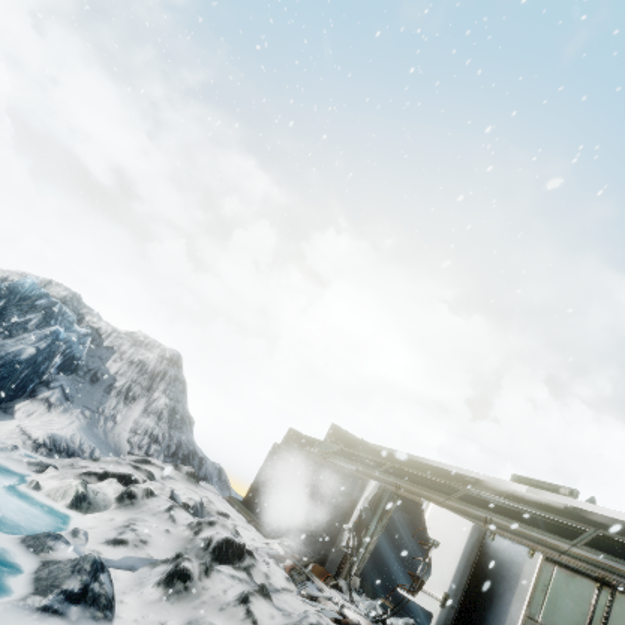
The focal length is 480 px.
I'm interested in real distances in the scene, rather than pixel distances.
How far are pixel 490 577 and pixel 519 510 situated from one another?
2826mm

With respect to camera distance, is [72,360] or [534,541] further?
[72,360]

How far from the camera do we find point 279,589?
1062cm

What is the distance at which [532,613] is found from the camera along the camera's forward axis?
7621mm

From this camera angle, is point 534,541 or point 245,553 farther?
point 245,553

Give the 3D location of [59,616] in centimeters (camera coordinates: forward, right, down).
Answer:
(676, -336, 415)

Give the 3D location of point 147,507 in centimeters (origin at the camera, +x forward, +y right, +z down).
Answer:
(1264, -411, 506)

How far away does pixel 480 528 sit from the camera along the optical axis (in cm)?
948

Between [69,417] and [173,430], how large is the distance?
178 inches

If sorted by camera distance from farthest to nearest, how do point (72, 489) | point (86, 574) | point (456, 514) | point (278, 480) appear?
point (278, 480), point (72, 489), point (456, 514), point (86, 574)

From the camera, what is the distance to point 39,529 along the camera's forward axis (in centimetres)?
1055

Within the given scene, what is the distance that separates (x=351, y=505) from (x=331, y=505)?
732mm

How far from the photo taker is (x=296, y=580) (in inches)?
434

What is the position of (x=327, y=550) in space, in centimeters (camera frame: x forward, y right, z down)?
(1384, 52, 706)

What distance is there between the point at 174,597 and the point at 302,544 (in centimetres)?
676

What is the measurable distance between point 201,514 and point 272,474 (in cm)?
556

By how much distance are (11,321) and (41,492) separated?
11.7 meters

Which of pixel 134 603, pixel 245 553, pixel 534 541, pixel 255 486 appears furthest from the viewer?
pixel 255 486

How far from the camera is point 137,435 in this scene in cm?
2095

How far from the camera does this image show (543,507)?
36.9 ft

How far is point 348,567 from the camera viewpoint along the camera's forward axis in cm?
1244

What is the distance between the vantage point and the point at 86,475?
46.7 ft

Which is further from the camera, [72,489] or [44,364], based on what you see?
[44,364]
